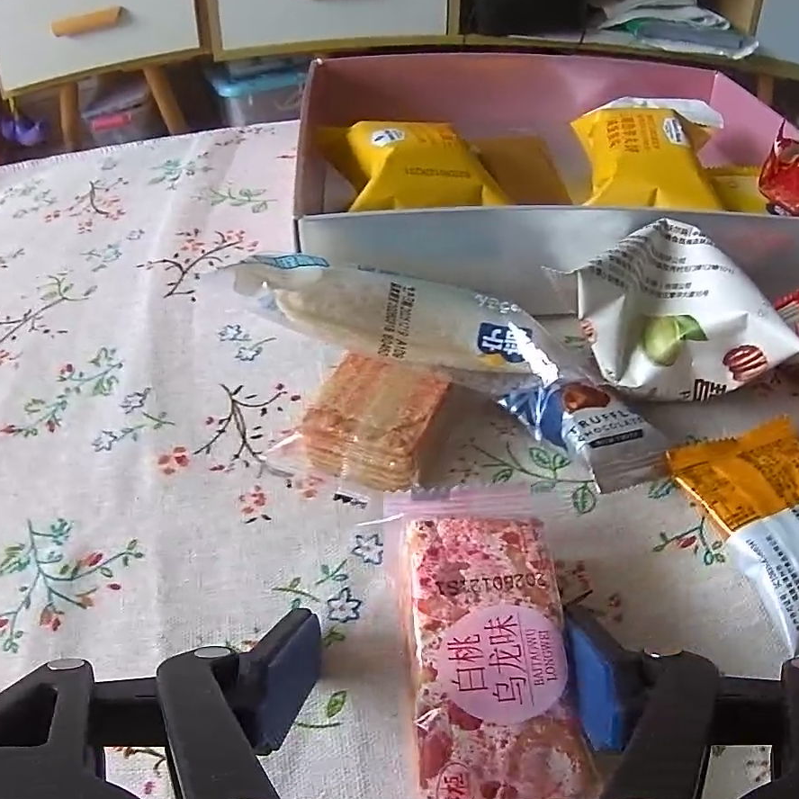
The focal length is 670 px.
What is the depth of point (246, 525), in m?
0.186
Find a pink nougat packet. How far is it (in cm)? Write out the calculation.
Location: (496, 668)
Opposite edges: (413, 667), (564, 647)
Span in the image = sqrt((564 - 413)^2 + (667 - 647)^2) = 152 px
True span: about 3.1 cm
Distance from the camera = focal length * true span / span in the image = 670 * 3.1 / 152 = 13.7 cm
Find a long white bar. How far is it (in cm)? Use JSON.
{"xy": [388, 317], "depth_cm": 18.9}
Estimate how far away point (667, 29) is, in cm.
92.4
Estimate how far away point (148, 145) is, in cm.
35.6
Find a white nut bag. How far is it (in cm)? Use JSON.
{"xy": [685, 326], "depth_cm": 17.6}
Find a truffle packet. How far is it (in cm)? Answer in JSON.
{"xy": [599, 434], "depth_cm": 18.3}
